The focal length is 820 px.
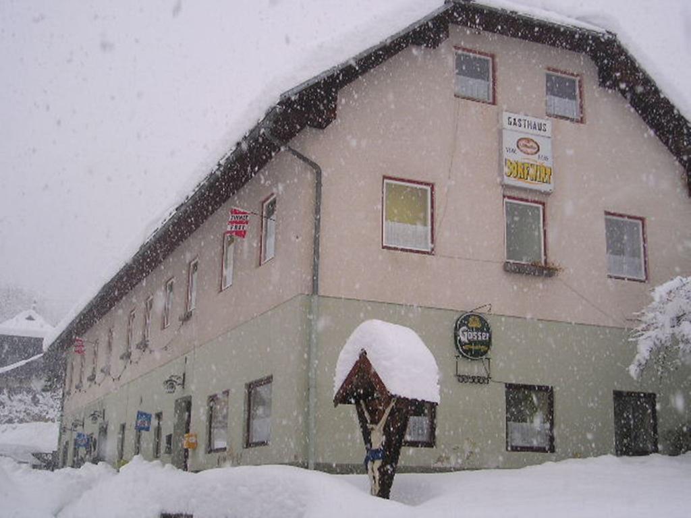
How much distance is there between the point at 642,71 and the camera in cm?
1405

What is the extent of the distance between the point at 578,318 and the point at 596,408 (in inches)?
56.8

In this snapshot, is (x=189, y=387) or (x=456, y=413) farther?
(x=189, y=387)

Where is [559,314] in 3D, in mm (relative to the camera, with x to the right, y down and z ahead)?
(3429, 891, 13102)

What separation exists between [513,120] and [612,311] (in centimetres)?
356

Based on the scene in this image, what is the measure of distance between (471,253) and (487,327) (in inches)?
46.3

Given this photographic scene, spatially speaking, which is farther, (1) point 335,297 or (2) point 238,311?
(2) point 238,311

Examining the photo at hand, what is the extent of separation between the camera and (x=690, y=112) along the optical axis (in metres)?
14.1

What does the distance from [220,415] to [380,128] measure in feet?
19.4

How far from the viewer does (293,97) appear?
38.4 feet

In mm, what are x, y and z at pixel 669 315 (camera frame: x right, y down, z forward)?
(4496, 783, 11375)

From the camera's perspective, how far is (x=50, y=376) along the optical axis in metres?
40.7

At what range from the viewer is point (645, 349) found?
1159 centimetres

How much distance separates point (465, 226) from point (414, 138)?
5.24ft

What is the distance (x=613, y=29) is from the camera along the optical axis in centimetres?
1403

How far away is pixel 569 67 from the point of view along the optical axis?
47.3 ft

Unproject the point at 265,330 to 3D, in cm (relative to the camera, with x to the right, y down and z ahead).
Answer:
(-124, 112, 1274)

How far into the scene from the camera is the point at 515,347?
12617 millimetres

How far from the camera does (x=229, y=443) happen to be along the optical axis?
45.0 ft

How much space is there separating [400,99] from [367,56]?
0.90 metres
